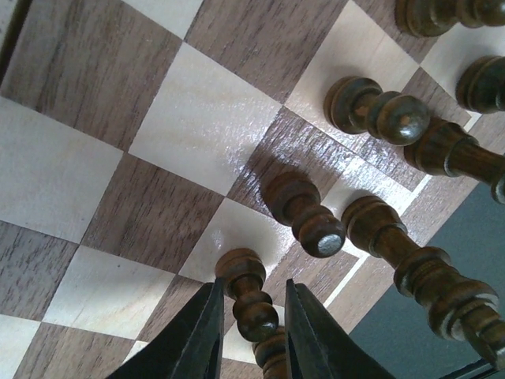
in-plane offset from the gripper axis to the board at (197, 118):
Left: 0.6 inches, then up: 2.1 inches.
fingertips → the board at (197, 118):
2.2 inches.
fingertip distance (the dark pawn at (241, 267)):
0.4 inches.
